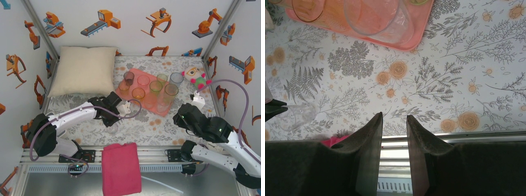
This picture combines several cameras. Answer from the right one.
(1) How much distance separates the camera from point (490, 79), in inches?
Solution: 11.8 inches or so.
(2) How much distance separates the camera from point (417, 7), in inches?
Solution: 12.7 inches or so.
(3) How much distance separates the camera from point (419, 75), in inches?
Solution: 13.4 inches or so.
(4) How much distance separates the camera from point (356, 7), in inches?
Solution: 9.2 inches or so.
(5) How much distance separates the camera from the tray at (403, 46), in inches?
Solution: 13.4 inches or so.
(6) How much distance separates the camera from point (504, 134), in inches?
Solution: 11.9 inches or so.
